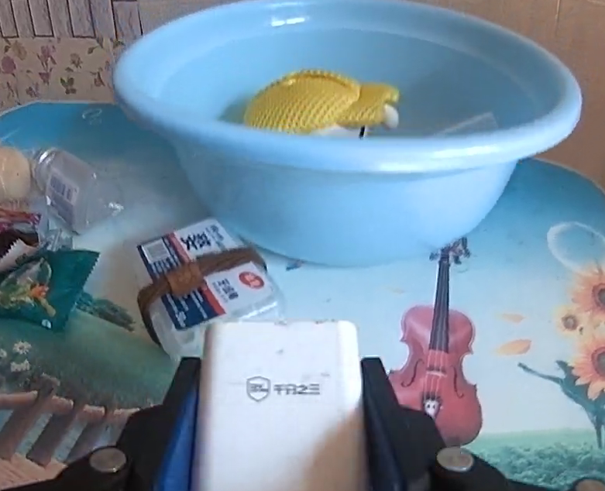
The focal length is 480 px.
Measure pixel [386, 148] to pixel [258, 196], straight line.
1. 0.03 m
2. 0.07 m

2

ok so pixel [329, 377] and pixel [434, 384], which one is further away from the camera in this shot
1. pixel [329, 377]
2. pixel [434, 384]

2

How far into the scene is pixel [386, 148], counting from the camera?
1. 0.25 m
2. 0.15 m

2

